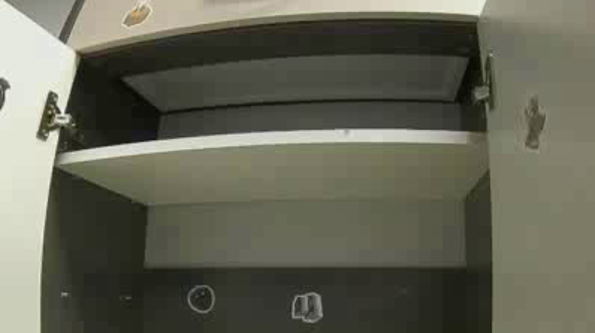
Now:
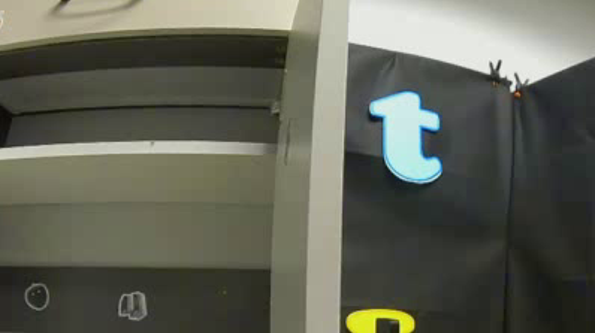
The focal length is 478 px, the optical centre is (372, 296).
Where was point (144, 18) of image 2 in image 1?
[313, 3]
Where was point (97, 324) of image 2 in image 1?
[267, 327]
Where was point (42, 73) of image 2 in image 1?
[197, 65]
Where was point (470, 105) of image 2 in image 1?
out of view
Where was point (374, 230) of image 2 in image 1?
hidden
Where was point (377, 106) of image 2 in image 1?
hidden
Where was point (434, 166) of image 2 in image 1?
hidden
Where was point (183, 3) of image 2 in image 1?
out of view
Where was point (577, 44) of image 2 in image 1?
out of view
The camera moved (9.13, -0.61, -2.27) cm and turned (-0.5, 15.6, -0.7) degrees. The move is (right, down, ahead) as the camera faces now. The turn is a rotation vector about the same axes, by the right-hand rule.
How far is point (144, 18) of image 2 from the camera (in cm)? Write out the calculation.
Match in image 1: (313, 3)
Lens distortion: too large to triangulate
Depth ≈ 41.0 cm
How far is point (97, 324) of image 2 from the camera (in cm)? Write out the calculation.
Match in image 1: (267, 327)
Lens distortion: too large to triangulate
Depth ≈ 67.9 cm
